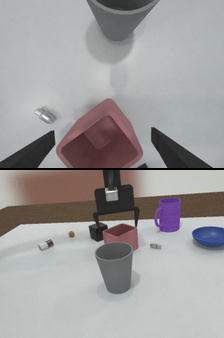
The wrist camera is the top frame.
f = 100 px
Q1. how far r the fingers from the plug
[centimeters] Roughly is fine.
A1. Approx. 13 centimetres

